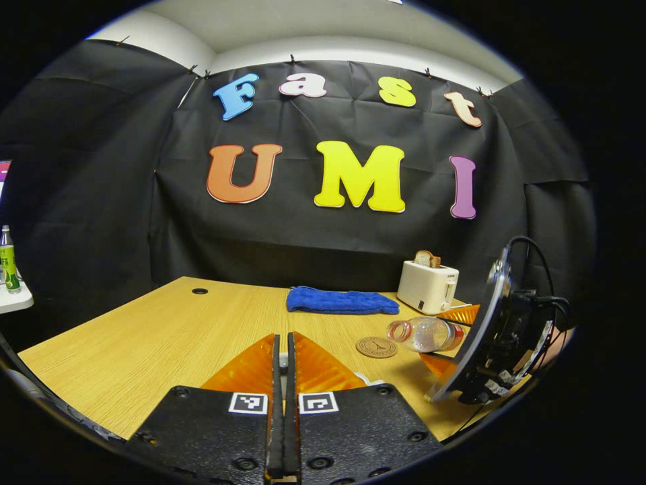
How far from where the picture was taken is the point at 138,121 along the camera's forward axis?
19.76 inches

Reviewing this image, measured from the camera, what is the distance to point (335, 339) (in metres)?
0.407

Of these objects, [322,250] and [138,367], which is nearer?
[138,367]

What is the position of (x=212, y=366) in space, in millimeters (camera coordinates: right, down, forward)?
(-159, 218, 244)

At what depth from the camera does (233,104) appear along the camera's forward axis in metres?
0.765

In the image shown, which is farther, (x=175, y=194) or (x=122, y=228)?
(x=175, y=194)

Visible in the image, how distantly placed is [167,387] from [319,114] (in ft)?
3.429

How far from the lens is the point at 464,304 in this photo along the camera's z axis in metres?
0.655

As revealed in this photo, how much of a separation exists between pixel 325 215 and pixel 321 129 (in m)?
0.410

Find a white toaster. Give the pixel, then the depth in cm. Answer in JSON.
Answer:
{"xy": [428, 286], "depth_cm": 57.3}

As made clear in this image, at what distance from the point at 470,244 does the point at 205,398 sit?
976 millimetres

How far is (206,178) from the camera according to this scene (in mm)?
729

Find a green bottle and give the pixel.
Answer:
(9, 259)

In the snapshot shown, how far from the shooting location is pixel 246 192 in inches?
28.98

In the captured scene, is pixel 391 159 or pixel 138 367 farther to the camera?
pixel 391 159

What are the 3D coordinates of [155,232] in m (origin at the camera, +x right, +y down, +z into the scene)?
(-0.675, -0.054, 0.682)

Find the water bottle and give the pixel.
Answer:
[426, 333]

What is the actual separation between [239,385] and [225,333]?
13.77 inches

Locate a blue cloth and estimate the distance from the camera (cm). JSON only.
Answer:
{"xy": [342, 301], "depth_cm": 59.2}

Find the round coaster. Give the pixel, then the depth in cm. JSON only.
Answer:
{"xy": [376, 347], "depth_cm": 37.9}

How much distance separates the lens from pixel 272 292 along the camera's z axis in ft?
2.226

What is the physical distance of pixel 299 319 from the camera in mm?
492
